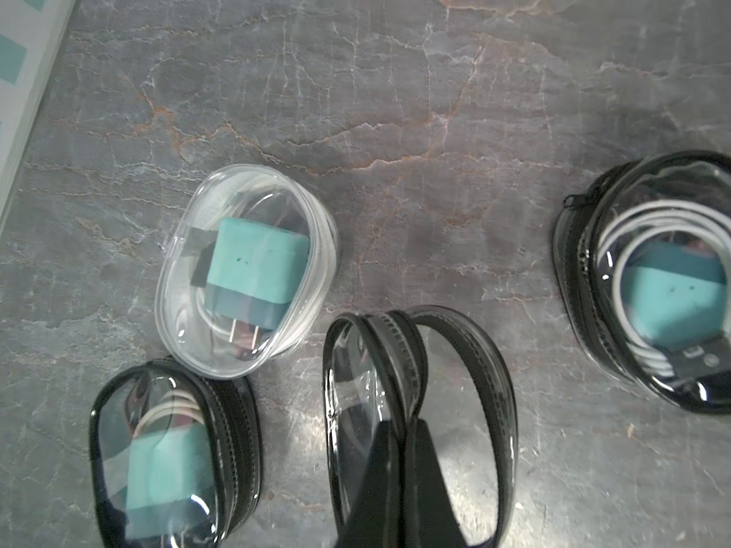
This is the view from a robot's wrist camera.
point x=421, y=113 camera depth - 17.4 cm
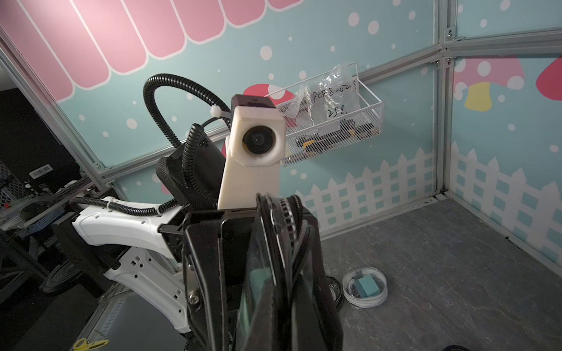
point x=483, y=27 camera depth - 47.5 cm
